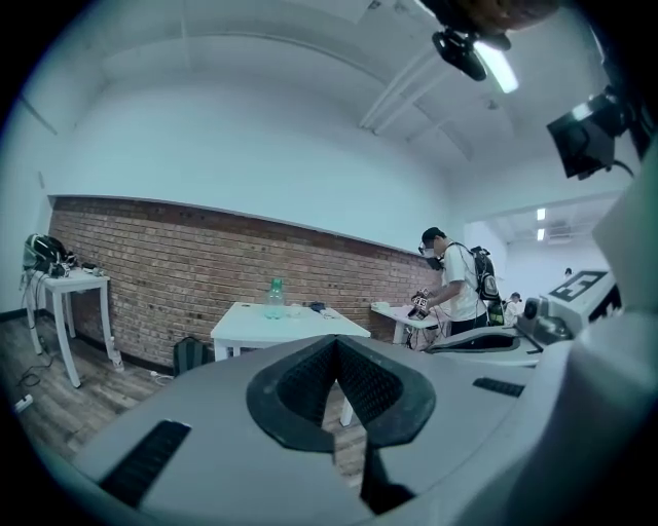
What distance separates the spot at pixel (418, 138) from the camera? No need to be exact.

160 cm

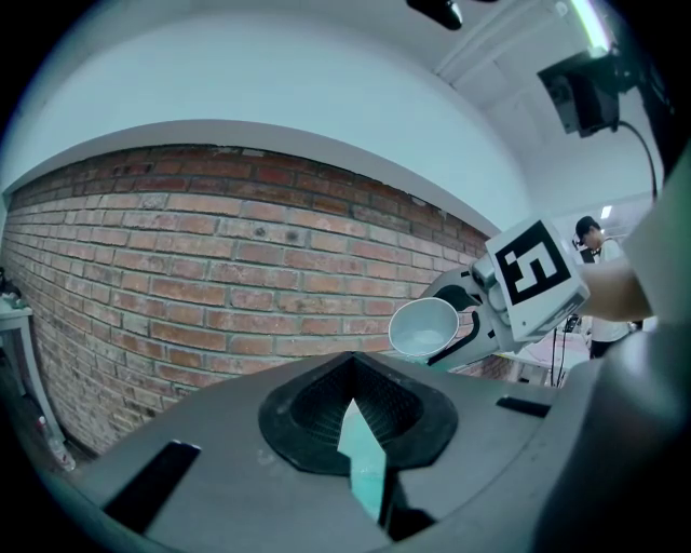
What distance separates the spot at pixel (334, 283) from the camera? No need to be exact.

44 cm

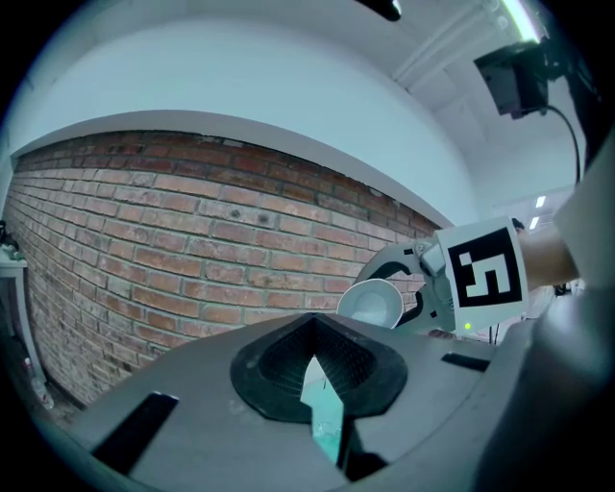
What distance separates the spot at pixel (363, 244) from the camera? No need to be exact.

54 cm

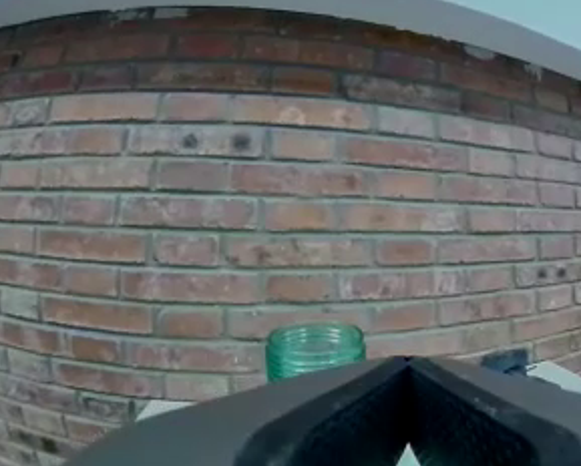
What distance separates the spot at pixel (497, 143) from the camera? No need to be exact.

46 cm

